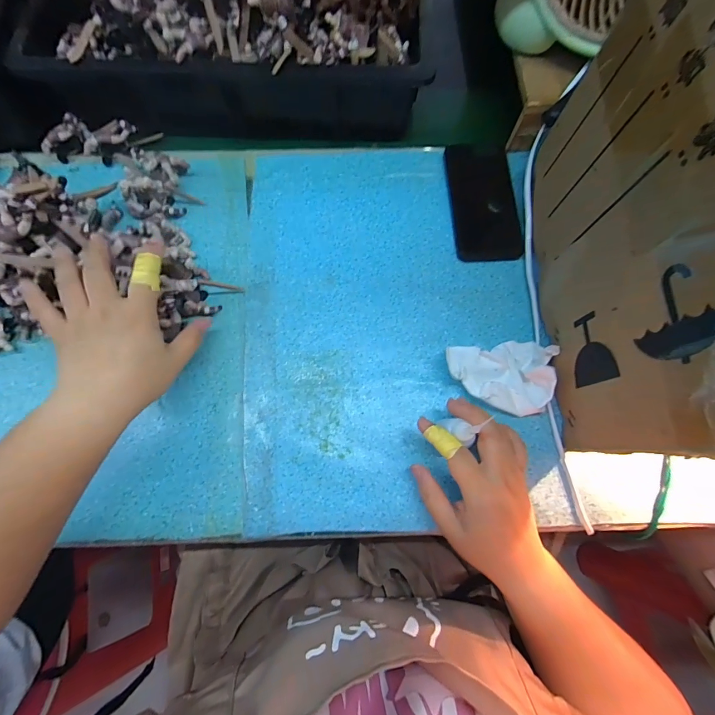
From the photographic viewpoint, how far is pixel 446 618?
0.290m

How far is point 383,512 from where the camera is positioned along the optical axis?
0.322 m

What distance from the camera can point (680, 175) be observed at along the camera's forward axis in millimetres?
206

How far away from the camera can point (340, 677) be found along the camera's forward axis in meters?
0.209

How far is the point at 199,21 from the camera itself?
0.359 metres

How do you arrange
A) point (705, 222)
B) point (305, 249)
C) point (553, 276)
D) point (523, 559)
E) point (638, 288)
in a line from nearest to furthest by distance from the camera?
1. point (705, 222)
2. point (638, 288)
3. point (523, 559)
4. point (553, 276)
5. point (305, 249)

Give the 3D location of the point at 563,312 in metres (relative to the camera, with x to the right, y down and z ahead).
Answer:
(0.193, -0.043, 0.328)

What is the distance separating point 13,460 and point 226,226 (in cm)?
29.1

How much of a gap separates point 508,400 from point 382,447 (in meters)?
0.130

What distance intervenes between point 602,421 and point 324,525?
249mm

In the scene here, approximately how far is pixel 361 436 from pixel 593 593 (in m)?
0.998

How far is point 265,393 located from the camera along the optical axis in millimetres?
349

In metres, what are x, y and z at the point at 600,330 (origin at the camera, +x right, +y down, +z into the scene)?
(0.191, -0.021, 0.275)

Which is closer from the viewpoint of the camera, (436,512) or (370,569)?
(436,512)

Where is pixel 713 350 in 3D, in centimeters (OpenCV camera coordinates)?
(19.1, -0.4, 18.7)

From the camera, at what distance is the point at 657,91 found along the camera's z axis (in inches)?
8.82

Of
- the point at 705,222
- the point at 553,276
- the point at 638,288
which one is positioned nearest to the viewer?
the point at 705,222

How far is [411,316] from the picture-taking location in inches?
14.77

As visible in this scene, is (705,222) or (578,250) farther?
(578,250)

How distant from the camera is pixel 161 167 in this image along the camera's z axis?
397mm

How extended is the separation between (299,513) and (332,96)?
0.452 m

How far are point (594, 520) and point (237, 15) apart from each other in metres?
0.603
